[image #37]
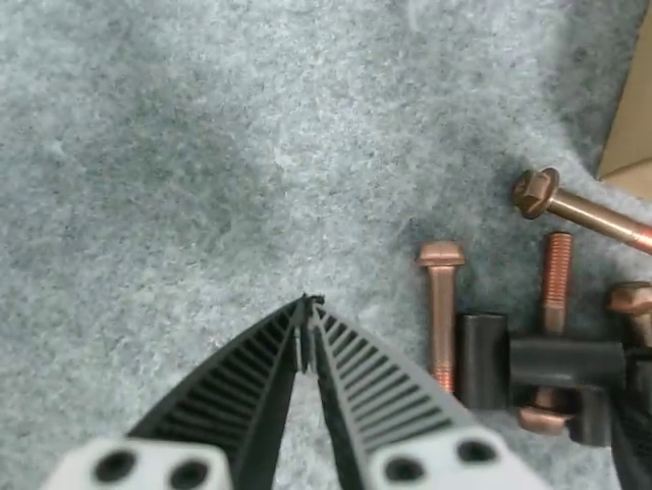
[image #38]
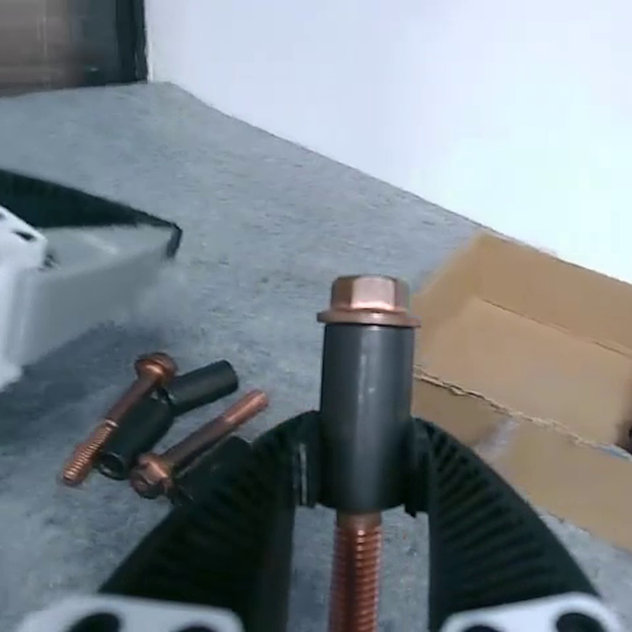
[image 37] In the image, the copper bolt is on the right.
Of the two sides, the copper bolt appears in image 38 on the left.
